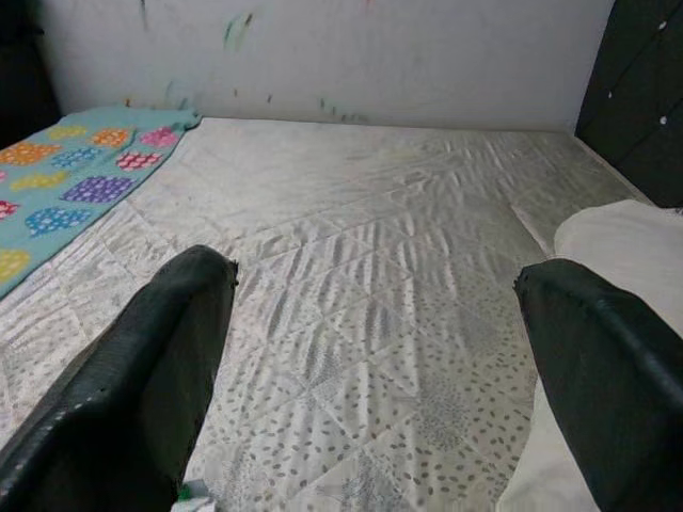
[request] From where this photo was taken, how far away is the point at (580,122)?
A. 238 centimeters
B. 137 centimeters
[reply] B
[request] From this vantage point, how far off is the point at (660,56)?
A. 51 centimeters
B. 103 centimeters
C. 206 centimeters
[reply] B
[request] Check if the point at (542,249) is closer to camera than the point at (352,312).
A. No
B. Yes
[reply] A
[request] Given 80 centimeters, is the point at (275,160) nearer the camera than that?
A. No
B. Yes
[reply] A
